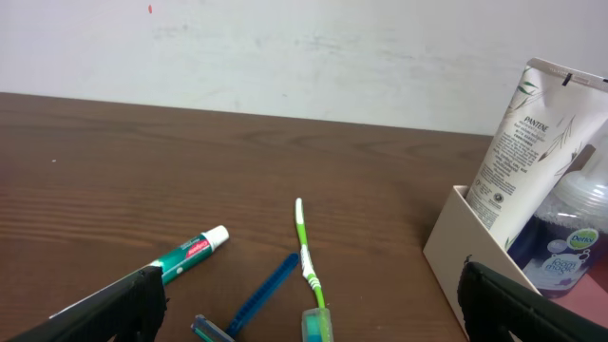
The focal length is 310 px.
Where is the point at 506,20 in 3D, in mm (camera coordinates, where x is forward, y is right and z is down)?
(538, 354, -267)

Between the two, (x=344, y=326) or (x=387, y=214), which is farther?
(x=387, y=214)

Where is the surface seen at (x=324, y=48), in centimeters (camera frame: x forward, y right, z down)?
(54.9, 3.2, -21.9)

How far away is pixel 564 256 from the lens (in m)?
0.270

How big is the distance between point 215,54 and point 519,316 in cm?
57.4

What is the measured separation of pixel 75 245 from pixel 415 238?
1.187 feet

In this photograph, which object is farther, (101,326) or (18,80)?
(18,80)

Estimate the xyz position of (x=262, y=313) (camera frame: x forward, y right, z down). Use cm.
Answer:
(26.3, -3.7, 12.2)

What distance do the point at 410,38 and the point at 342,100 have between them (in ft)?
0.531

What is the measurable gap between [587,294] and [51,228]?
1.836 ft

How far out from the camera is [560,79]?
0.217 meters

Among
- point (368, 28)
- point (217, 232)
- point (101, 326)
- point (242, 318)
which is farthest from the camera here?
point (368, 28)

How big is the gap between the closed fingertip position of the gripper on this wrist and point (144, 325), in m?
0.047

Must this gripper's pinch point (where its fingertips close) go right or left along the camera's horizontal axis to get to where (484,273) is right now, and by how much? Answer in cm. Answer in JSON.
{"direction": "right", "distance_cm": 4.9}

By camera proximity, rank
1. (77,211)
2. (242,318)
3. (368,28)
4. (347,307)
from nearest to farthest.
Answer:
(242,318)
(347,307)
(77,211)
(368,28)

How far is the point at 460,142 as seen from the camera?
0.614m

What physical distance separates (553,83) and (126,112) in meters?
0.602

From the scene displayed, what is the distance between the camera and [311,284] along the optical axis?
28.9cm

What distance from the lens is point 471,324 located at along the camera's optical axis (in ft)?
0.277

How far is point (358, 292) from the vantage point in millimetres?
294

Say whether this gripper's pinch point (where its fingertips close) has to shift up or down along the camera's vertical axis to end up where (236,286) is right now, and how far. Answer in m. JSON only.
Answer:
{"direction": "down", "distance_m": 0.072}

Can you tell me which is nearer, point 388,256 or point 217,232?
point 217,232

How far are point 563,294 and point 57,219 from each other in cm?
51.9

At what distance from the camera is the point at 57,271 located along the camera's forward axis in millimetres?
273

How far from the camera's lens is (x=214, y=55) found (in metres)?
0.545

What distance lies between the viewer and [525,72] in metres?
0.241

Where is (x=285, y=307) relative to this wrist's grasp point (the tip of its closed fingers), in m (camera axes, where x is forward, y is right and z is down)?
(0.175, -0.017, 0.086)
